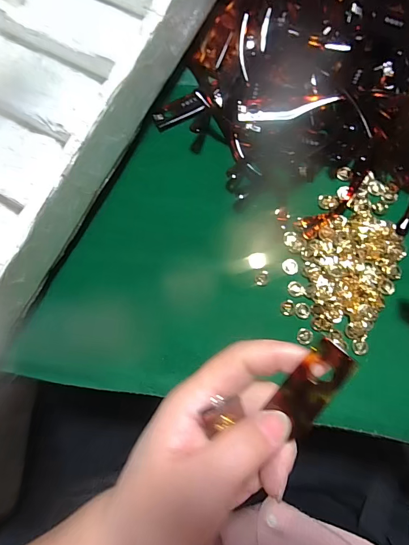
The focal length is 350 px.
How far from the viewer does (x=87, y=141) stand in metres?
0.252

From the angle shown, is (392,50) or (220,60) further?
(220,60)

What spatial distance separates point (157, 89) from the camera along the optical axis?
0.300 meters

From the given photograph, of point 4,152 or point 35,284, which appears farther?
point 4,152

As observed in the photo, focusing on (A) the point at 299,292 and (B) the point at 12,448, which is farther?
(B) the point at 12,448

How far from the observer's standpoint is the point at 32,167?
1.016 feet

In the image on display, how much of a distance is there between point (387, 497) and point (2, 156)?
518 mm

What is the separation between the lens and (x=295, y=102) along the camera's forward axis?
296 millimetres

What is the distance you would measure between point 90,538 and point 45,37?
0.372 metres

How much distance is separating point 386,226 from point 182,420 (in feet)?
0.726

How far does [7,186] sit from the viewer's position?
0.287 m

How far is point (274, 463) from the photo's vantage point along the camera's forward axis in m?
0.163

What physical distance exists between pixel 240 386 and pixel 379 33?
0.298m

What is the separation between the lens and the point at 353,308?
0.888 ft

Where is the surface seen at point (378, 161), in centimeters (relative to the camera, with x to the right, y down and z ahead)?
(14.3, -9.1, 28.7)

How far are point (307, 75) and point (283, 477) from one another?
0.982ft

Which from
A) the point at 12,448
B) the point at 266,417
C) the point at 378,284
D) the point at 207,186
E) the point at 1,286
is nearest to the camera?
the point at 266,417

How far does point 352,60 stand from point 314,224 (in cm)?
13.8

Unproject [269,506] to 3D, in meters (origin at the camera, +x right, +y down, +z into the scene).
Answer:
(0.056, 0.199, 0.297)

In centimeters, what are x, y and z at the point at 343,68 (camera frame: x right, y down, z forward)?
(11.5, -16.9, 28.9)

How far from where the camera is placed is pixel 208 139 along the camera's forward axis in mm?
311

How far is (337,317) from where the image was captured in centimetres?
27.3

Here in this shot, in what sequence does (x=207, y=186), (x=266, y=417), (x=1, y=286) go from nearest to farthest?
(x=266, y=417) → (x=1, y=286) → (x=207, y=186)
